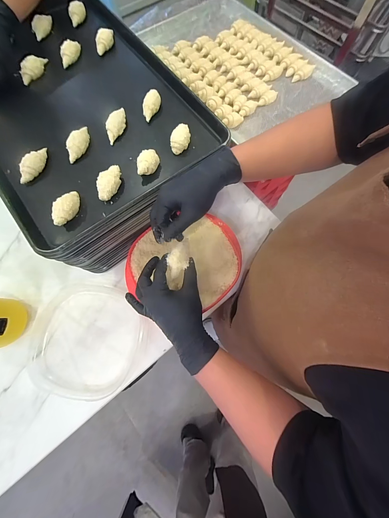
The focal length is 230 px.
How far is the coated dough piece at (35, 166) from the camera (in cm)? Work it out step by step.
Endpoints: (46, 148), (21, 184)
True size ≈ 7.9 cm
Size in the image = √((46 - 21)² + (184 - 148)²) = 44 px
Depth = focal length × true size / size in the image = 230 × 7.9 / 44 = 41.3 cm
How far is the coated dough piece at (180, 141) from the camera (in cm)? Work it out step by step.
Endpoints: (180, 123), (180, 154)
True size ≈ 6.0 cm
Size in the image = 154 - 123 = 31 px
Depth = focal length × true size / size in the image = 230 × 6.0 / 31 = 44.5 cm
